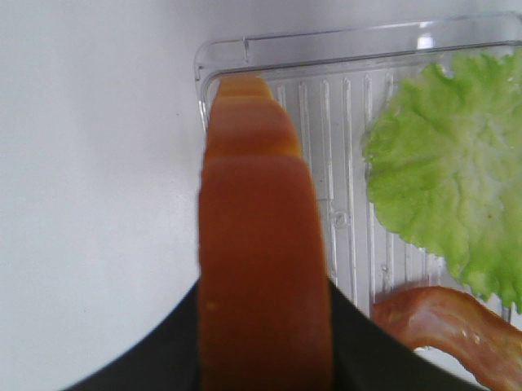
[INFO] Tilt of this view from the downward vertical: 19°
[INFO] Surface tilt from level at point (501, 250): 75°
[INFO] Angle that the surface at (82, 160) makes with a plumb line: 90°
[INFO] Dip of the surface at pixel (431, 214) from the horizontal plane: 43°
